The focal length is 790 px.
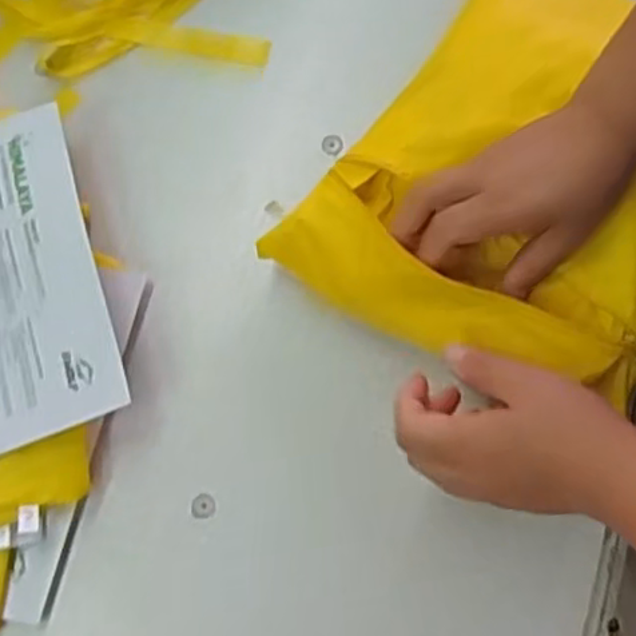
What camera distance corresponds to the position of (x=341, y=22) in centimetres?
58.4

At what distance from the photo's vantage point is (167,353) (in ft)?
1.762

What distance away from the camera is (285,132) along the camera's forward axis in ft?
1.853

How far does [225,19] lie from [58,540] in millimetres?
364

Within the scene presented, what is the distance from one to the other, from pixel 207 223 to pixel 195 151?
5.3 centimetres

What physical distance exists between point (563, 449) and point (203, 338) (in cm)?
25.2

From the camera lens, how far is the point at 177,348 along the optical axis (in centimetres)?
53.8

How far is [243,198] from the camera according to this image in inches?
22.04

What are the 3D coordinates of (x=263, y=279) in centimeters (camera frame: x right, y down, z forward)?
(-3.4, -2.7, 54.1)

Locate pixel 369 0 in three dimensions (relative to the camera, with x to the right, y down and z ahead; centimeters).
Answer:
(3.9, -24.5, 58.6)

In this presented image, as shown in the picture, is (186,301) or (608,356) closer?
(608,356)

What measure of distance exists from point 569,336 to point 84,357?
287 mm

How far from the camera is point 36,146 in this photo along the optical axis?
0.539m

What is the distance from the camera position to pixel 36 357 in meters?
0.516

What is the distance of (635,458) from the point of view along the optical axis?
37.2 centimetres

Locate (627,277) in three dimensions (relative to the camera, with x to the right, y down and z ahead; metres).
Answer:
(0.181, -0.023, 0.443)

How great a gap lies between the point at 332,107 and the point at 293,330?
0.165m

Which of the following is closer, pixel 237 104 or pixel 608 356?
pixel 608 356

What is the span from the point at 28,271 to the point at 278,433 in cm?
18.5

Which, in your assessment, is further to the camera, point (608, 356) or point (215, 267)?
point (215, 267)

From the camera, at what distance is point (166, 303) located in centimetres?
54.6
